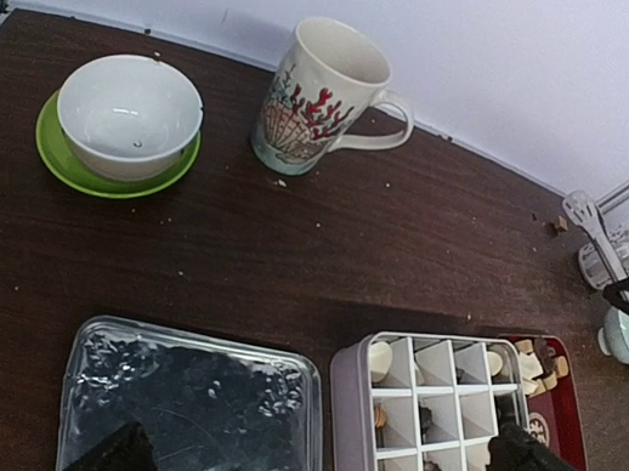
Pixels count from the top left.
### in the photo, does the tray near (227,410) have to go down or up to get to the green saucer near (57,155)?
up

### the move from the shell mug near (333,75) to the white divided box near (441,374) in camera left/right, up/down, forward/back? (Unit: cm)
right: 9.5, then down: 24.1, then forward: 3.2

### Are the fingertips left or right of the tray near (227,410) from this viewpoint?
right

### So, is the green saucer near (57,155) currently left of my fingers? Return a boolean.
true

